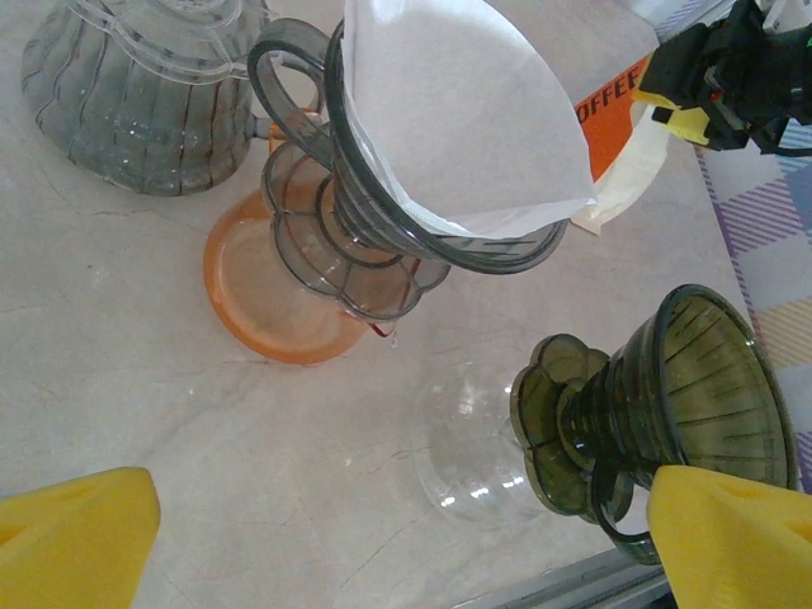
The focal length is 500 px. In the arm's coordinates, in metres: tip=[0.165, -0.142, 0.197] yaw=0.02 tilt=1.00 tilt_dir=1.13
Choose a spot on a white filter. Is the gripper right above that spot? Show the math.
White filter: pixel (464, 113)
Spot straight below the gripper: (177, 509)
Error right in the picture ≈ 0.055 m
Error up in the picture ≈ 0.148 m
Picture right, in the arm's axes = (cos(yaw), sin(yaw)) = (cos(0.02), sin(0.02)) = (1.000, 0.020)
Picture up, in the arm's axes = (-sin(yaw), cos(yaw)) = (-0.020, 1.000)
Move = error right × picture right + error up × picture up = 0.055 × (1.000, 0.020) + 0.148 × (-0.020, 1.000) = (0.052, 0.149) m
Target = tip + move = (0.165, -0.142) + (0.052, 0.149) = (0.217, 0.007) m
Length of the move = √(0.052² + 0.149²) = 0.158 m
Lined up (within 0.02 m)? 0.158 ≥ 0.02, so no
